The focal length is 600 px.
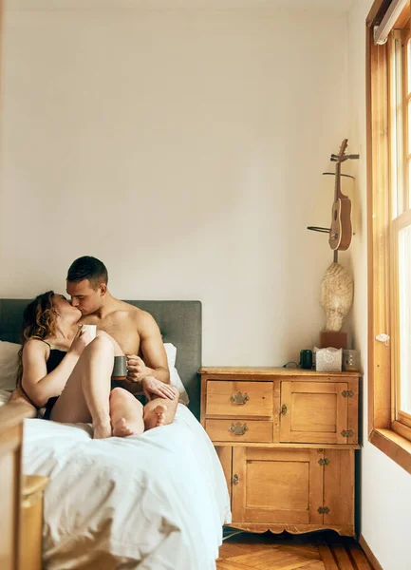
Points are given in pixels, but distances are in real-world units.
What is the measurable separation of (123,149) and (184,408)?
160cm

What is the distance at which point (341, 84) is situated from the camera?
3.60 meters

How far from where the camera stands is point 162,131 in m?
3.64

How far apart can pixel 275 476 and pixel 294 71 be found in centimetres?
233

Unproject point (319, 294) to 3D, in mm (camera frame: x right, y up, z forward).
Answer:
(661, -58, 3502)

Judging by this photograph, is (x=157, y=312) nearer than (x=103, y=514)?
No

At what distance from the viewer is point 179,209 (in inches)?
142

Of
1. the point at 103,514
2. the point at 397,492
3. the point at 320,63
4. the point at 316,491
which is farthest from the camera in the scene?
the point at 320,63

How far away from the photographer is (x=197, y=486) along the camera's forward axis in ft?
6.56

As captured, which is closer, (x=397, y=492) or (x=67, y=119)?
(x=397, y=492)

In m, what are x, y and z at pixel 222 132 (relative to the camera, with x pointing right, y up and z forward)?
(0.10, 0.91, 3.62)

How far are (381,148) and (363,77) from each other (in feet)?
1.80

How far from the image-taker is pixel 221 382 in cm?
314

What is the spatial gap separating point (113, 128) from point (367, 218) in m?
1.64

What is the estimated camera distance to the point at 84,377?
2.30m

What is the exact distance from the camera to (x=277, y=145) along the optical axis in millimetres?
3604

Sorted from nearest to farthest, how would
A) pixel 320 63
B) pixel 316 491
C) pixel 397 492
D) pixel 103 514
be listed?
pixel 103 514 < pixel 397 492 < pixel 316 491 < pixel 320 63

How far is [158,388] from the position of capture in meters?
2.77

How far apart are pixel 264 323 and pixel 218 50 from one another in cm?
167

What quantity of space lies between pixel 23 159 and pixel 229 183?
1.26 m

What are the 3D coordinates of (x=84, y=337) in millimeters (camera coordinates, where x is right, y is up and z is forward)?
(-527, -230, 2639)

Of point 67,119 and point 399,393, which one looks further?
point 67,119

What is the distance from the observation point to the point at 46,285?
359cm
